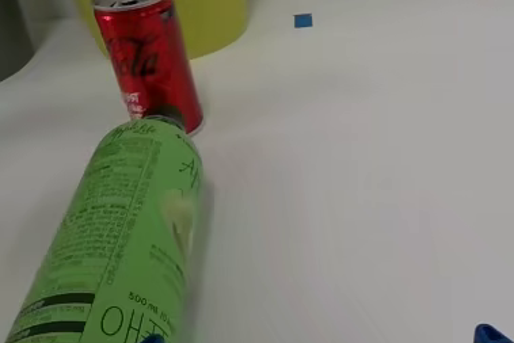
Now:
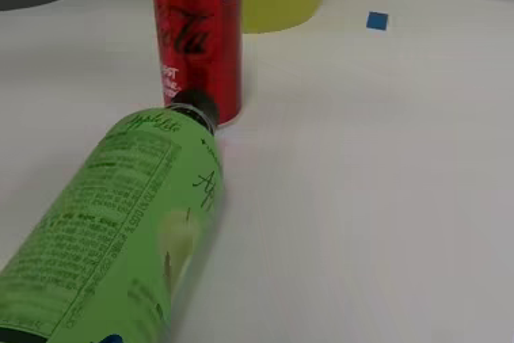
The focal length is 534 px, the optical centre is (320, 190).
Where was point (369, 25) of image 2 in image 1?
[296, 25]
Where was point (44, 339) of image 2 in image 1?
[92, 294]
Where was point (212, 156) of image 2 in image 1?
[189, 147]
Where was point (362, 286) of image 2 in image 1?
[346, 223]
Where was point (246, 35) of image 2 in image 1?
[191, 60]
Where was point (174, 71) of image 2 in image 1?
[136, 95]
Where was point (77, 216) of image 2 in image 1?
[91, 208]
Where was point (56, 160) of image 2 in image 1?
[52, 199]
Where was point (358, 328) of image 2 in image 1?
[351, 254]
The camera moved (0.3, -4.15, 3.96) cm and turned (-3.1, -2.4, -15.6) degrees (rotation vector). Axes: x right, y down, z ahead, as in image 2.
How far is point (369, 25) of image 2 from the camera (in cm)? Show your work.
In image 1: (296, 25)
Lens distortion: small
Without the rotation = (296, 25) rotated by (3.1, 2.4, 15.6) degrees = (368, -4)
Shift in y = -4 - 25 = -29 px
Pixels from centre = -4 - 190 = -194 px
Depth = (focal length × move down - pixels from centre × move ahead) / shift = (534 × (-4.15) - (-194) × 3.96) / (-29) = (-2216.1 - (-768.24)) / (-29) = -1447.86 / (-29) = 49.9 cm
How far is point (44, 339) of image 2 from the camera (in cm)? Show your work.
In image 1: (92, 294)
Lens distortion: small
Without the rotation = (92, 294) rotated by (3.1, 2.4, 15.6) degrees = (104, 203)
Shift in y = 203 - 339 = -136 px
Pixels from centre = 203 - 190 = 13 px
Depth = (focal length × move down - pixels from centre × move ahead) / shift = (534 × (-4.15) - 13 × 3.96) / (-136) = (-2216.1 - 51.48) / (-136) = -2267.58 / (-136) = 16.7 cm
